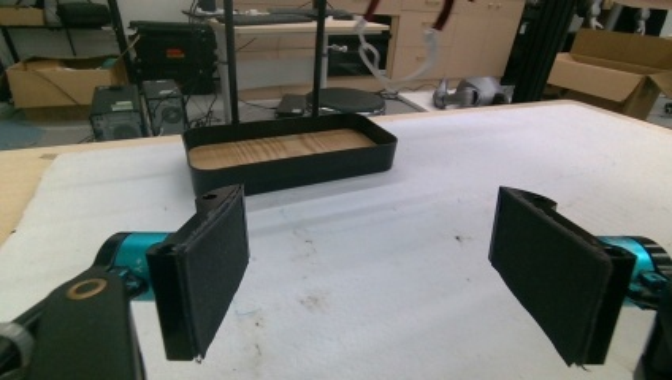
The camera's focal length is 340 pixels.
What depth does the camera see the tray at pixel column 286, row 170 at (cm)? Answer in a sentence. The scene depth at the tray at pixel column 286, row 170 is 30.6 centimetres.
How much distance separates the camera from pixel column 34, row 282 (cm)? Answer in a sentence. Along the camera's viewing axis, pixel column 34, row 282 is 20.6 centimetres out.
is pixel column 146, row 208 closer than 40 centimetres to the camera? yes
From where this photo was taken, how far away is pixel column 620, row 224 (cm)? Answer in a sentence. From the lens, pixel column 620, row 224 is about 31.0 centimetres away.
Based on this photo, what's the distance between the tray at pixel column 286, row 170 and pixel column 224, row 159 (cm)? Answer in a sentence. In the real scene, the tray at pixel column 286, row 170 and pixel column 224, row 159 are separated by 8.5 centimetres, point to point.
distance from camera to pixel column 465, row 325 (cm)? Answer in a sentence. In this image, the depth of pixel column 465, row 325 is roughly 20.1 centimetres.
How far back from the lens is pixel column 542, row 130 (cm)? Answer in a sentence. Seen from the camera, pixel column 542, row 130 lies at a depth of 53.0 centimetres.
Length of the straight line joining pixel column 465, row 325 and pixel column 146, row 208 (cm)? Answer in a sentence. The distance from pixel column 465, row 325 to pixel column 146, row 208 is 25.5 centimetres.
